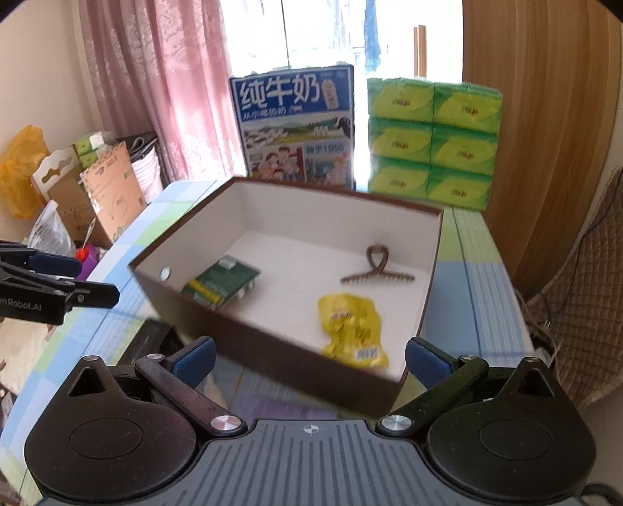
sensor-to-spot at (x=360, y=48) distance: 1.112 m
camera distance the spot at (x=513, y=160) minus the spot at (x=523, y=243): -0.145 m
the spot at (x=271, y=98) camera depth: 0.449 m
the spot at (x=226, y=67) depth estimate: 1.130 m
